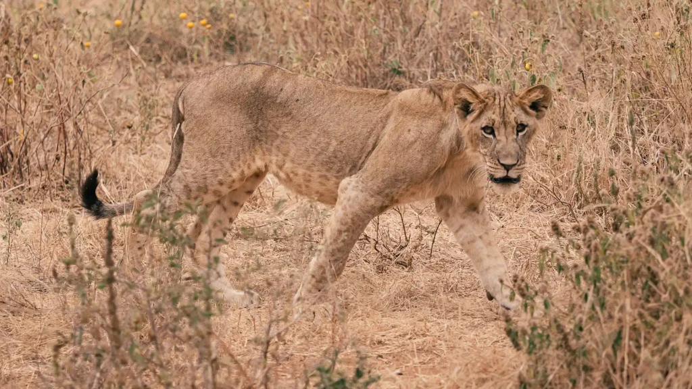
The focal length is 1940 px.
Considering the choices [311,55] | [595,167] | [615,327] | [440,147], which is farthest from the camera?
[311,55]

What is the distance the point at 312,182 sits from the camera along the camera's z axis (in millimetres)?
10422

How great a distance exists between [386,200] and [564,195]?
10.5 feet

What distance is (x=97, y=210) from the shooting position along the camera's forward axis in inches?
439

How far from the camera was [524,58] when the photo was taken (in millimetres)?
13234

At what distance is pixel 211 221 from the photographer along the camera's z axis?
11.5 meters

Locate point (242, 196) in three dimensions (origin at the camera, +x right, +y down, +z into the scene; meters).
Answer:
(-0.61, 0.01, 11.49)

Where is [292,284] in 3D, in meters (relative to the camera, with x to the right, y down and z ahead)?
(-0.29, 0.49, 10.63)

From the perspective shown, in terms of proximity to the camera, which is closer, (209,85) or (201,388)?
(201,388)

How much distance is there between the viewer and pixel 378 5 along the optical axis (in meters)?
15.8

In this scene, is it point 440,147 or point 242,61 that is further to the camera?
point 242,61

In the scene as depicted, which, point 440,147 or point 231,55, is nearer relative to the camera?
point 440,147

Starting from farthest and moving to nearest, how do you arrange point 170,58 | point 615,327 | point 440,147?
point 170,58, point 440,147, point 615,327

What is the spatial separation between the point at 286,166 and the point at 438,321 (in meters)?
1.33

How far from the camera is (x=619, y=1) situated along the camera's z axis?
14516 mm

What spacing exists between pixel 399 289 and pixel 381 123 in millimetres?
1008

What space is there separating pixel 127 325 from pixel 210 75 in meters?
3.75

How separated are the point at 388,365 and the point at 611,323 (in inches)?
76.7

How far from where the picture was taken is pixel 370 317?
32.1 feet

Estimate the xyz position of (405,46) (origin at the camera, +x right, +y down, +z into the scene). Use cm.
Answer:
(48, -120, 1566)

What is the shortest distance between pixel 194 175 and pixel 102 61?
8.32 meters

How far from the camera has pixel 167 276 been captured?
8.95 m

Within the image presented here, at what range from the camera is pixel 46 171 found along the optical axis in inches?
553
